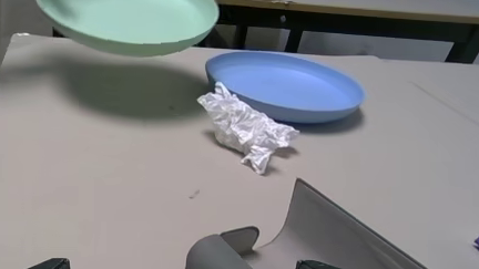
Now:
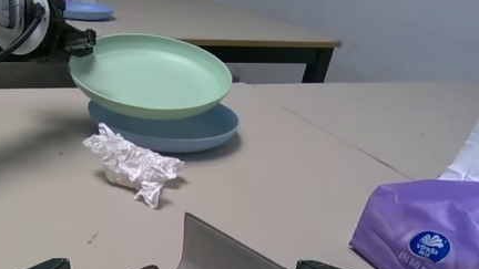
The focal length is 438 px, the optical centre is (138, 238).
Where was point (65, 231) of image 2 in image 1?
[169, 184]
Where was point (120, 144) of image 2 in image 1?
[235, 105]
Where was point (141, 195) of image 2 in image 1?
[248, 159]
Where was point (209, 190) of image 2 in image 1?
[321, 164]
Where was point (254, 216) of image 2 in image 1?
[367, 196]
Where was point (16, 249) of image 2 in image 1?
[120, 193]
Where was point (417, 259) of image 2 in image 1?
out of view
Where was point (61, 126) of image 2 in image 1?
[175, 83]
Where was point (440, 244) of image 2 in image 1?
out of view
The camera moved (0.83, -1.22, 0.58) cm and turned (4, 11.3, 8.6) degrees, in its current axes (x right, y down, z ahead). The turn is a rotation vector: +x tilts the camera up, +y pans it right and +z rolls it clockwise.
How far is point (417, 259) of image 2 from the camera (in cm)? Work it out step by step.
Same point in image 1: out of view, so can't triangulate
Depth by eye ≈ 31.1 cm
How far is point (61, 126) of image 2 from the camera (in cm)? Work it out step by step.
Same point in image 1: (175, 83)
Lens distortion: small
Corrected for the turn = (175, 83) rotated by (-4, -11.3, -8.6) degrees = (68, 118)
Parallax in y = 118 − 126 = -8 px, too small to triangulate
Depth by eye ≈ 53.3 cm
